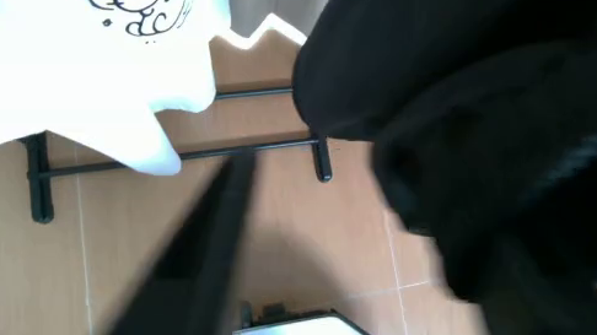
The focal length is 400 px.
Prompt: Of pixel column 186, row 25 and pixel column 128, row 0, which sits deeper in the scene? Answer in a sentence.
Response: Pixel column 186, row 25 is farther.

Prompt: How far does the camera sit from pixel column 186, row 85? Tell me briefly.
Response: 712 mm, roughly.

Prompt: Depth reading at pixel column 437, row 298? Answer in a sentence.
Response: The depth is 1130 mm.

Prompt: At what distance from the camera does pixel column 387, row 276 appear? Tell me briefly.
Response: Maybe 1120 mm.

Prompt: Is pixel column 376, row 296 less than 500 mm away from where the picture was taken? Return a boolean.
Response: false

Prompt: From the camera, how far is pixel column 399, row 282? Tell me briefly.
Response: About 1121 mm from the camera.

